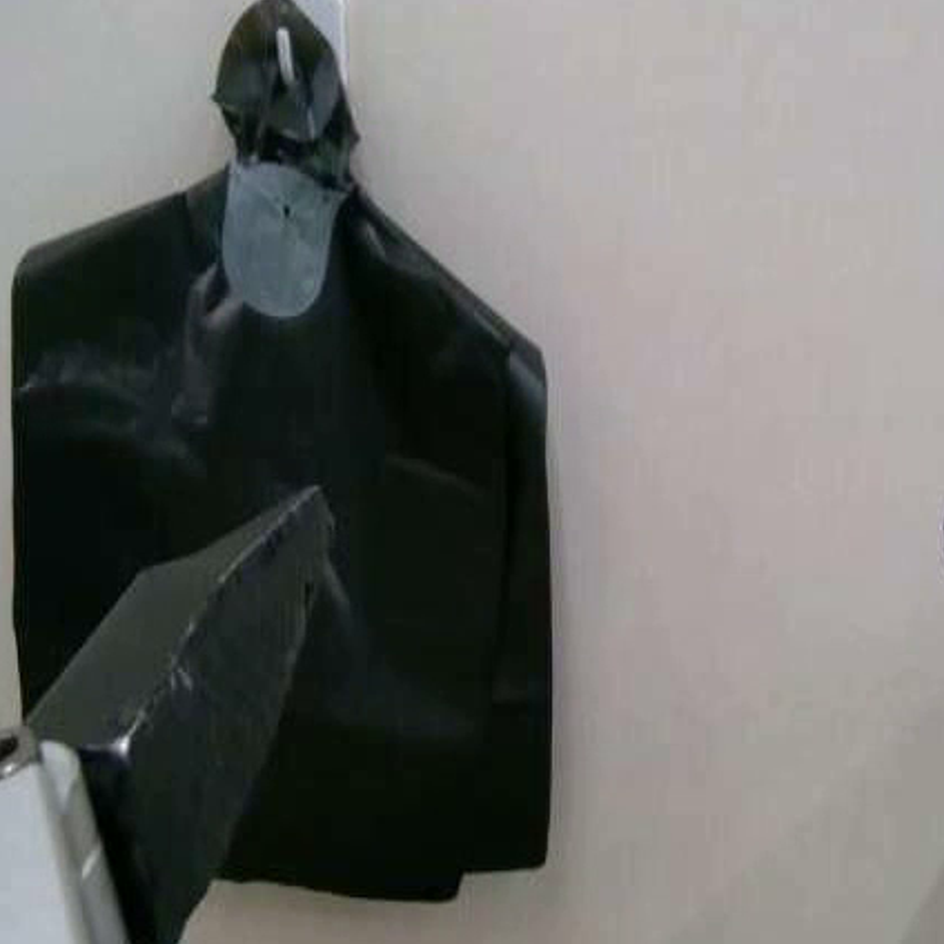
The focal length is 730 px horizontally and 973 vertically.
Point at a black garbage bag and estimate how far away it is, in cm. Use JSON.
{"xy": [239, 343], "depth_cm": 42.2}
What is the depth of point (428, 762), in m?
0.488
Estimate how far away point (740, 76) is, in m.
0.445
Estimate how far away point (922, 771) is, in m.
0.539
